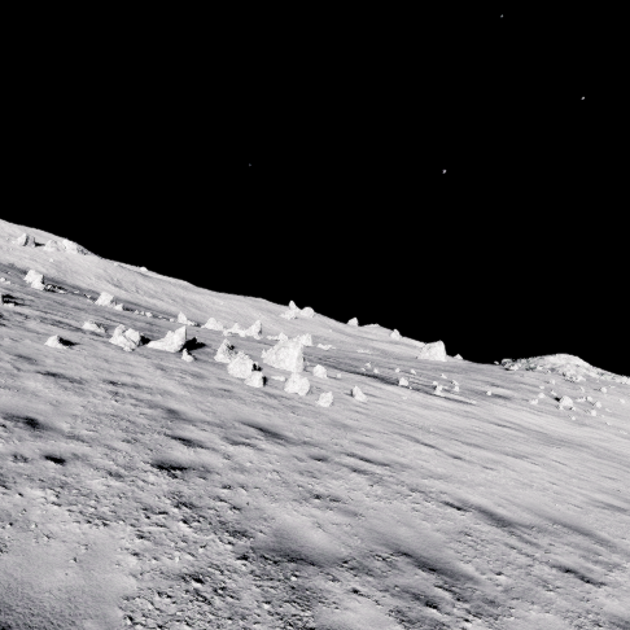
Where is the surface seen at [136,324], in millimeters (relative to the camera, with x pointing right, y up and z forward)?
(-8866, -473, 20276)

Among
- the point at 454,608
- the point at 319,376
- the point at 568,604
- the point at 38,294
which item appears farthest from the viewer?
the point at 38,294

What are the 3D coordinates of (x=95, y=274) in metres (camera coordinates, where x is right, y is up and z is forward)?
(-38.04, 7.03, 69.65)

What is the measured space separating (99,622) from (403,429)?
30.5 feet

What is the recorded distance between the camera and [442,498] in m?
7.42

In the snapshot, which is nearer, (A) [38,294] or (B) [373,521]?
(B) [373,521]

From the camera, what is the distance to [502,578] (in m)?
5.34

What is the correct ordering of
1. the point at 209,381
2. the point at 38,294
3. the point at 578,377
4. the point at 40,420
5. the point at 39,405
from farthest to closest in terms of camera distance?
the point at 578,377 → the point at 38,294 → the point at 209,381 → the point at 39,405 → the point at 40,420

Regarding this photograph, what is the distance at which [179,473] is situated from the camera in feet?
18.6

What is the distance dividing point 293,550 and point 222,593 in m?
1.10

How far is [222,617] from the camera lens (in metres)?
3.48

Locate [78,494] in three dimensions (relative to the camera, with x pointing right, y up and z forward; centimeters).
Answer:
(-256, -193, 454)

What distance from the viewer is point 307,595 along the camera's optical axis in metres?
4.03

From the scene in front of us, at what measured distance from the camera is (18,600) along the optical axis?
3052mm

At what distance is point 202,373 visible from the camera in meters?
12.1

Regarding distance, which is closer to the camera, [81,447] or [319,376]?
[81,447]

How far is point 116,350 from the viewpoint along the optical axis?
1247 cm

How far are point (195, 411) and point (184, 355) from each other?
17.4 ft

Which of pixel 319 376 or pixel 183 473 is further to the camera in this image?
pixel 319 376

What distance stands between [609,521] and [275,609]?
7.94 m

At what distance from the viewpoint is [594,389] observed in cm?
3086

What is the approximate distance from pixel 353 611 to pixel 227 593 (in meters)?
1.16

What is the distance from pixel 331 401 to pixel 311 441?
11.4 ft
